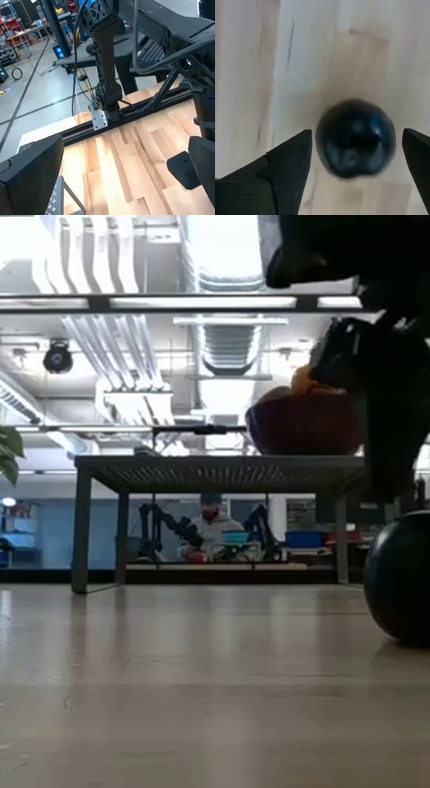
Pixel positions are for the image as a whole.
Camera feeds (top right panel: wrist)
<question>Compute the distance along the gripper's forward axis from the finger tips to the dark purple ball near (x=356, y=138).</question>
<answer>13 millimeters</answer>
